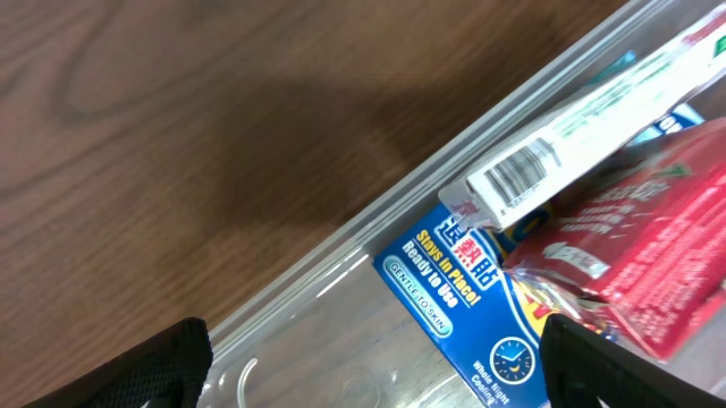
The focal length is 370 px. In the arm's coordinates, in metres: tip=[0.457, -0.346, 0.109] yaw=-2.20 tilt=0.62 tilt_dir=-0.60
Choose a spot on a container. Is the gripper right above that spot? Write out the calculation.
Container: at (323, 345)
Spot straight below the gripper: (366, 298)
Error right in the picture ≈ -0.023 m
Error up in the picture ≈ -0.026 m
Picture right, in the arm's axes = (cos(yaw), sin(yaw)) = (cos(-2.20), sin(-2.20)) = (-0.589, -0.808)
Picture up, in the arm's axes = (-sin(yaw), cos(yaw)) = (0.808, -0.589)
Move = error right × picture right + error up × picture up = -0.023 × (-0.589, -0.808) + (-0.026) × (0.808, -0.589) = (-0.007, 0.034) m
Goal = tip + move = (0.457, -0.346) + (-0.007, 0.034) = (0.450, -0.312) m
Length of the move = √((-0.007)² + 0.034²) = 0.035 m
Lined up (within 0.02 m)? 0.035 ≥ 0.02, so no
